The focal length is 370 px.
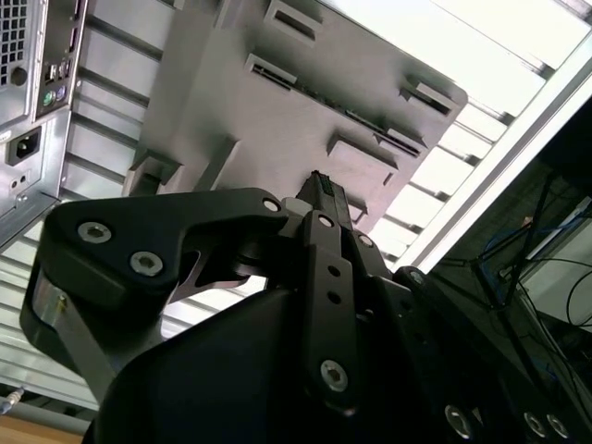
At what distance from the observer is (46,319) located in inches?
3.12

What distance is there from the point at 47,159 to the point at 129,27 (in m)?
0.135

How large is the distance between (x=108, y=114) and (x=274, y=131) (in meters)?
0.138

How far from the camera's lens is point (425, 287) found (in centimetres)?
11.4

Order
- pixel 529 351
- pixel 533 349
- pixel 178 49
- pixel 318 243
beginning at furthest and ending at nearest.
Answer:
pixel 533 349
pixel 529 351
pixel 178 49
pixel 318 243

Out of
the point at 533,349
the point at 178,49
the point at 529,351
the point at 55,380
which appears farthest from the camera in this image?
the point at 533,349

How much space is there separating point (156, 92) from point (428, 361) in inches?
10.96

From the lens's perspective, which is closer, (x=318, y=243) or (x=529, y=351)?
(x=318, y=243)

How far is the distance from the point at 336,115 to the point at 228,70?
8.7 cm

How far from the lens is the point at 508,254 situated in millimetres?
1336

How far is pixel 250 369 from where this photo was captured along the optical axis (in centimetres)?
6.6

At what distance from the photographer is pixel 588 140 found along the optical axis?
1.030 metres

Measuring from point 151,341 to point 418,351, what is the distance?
0.182ft

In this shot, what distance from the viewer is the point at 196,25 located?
25.5 centimetres

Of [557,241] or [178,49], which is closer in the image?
[178,49]

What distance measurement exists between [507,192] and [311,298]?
135.1cm

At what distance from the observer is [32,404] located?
0.883 metres

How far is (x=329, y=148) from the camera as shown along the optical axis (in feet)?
0.977

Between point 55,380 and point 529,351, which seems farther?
point 529,351

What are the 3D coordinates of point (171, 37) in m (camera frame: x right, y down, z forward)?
(-0.088, -0.131, 0.260)

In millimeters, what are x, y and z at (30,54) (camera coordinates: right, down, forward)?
(-156, -98, 213)

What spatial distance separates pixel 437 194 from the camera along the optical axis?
12.90 inches

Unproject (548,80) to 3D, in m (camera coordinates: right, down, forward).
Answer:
(0.188, -0.103, 0.268)
